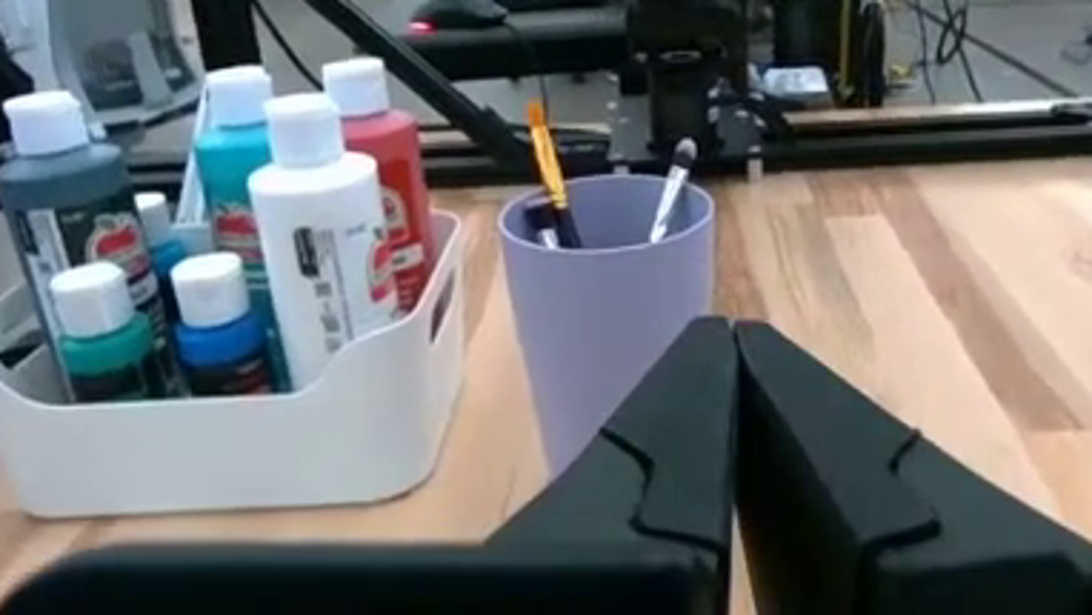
Actual length of the white bottle at (315, 195), please. Give it in inches.
Answer: Approx. 3.8 inches
how wide would u say the white bottle at (315, 195) is
Give it in inches.
Answer: Approx. 1.8 inches
Identify the one closer to the camera: the red bottle at (378, 127) or the white bottle at (315, 195).
Answer: The white bottle
